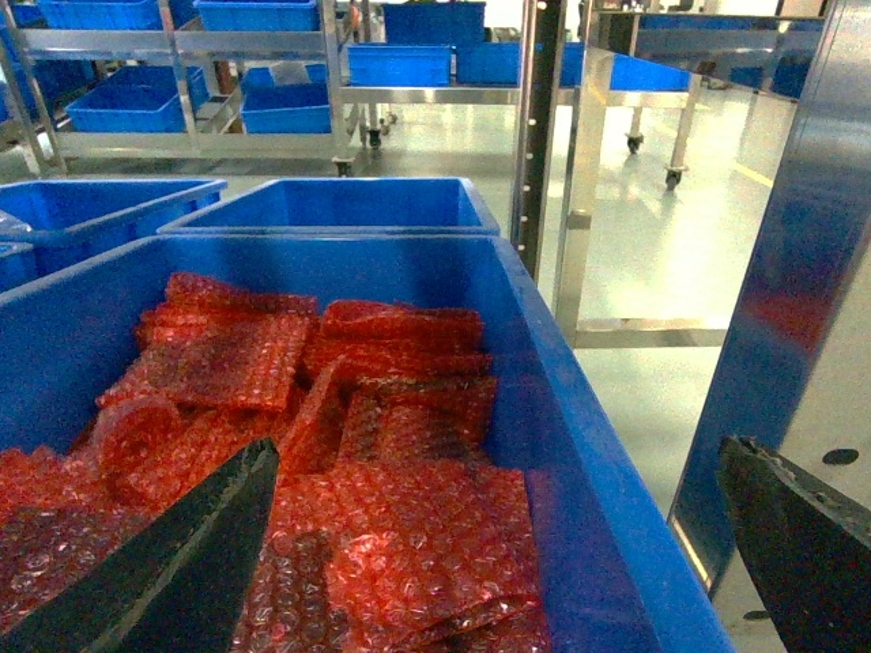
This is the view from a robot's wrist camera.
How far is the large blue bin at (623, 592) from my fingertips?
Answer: 3 in
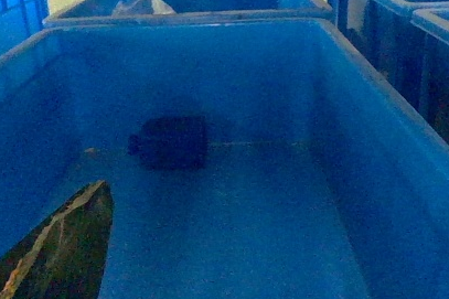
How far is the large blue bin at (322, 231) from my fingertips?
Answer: 13 in
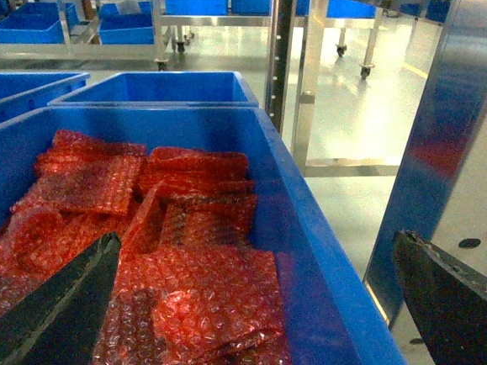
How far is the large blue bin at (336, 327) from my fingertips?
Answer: 3 in
